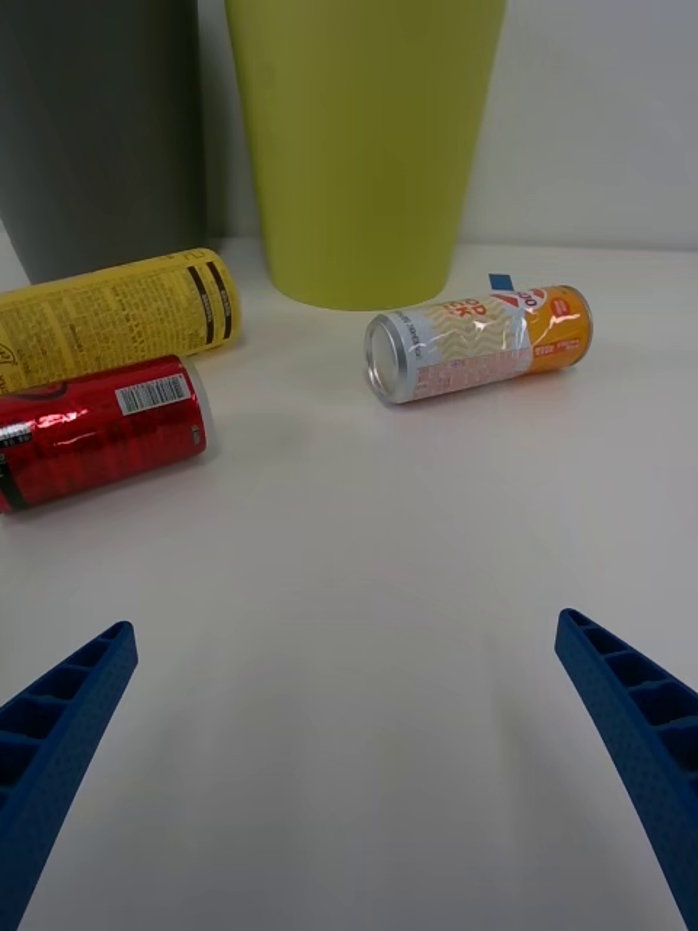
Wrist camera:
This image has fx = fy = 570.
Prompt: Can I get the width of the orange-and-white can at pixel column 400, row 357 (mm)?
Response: roughly 50mm

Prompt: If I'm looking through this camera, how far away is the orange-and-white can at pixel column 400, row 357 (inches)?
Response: The camera is 12.3in from the orange-and-white can at pixel column 400, row 357.

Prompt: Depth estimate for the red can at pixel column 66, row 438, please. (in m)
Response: Its depth is about 0.249m.

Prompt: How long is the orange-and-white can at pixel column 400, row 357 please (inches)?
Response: Roughly 5.5in.

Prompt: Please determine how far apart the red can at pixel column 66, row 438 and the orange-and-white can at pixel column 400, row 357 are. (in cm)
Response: About 17.2cm, straight-line.

